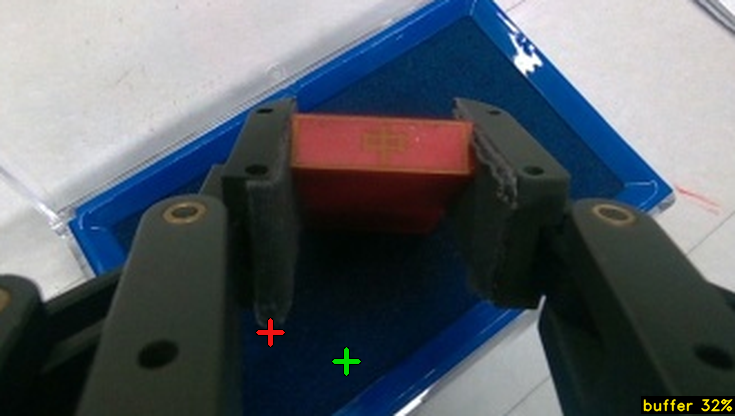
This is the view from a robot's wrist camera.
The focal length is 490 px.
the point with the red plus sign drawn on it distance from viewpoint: 11.2 centimetres
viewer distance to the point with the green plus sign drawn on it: 11.1 centimetres
